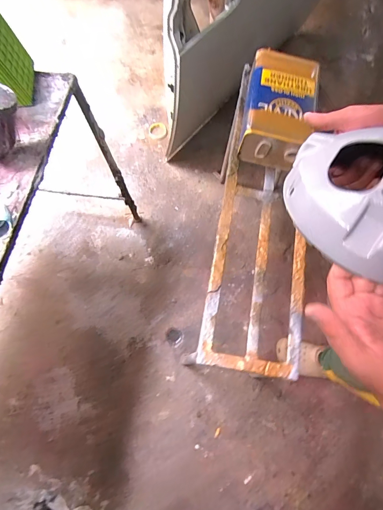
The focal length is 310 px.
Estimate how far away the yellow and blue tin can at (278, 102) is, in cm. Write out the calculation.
Edge pixels: (288, 54), (267, 167)
True size: about 28.7 cm
Size in the image = sqrt((288 - 267)^2 + (167 - 54)^2) = 115 px
Distance from the camera = focal length * true size / size in the image = 310 * 28.7 / 115 = 77.4 cm
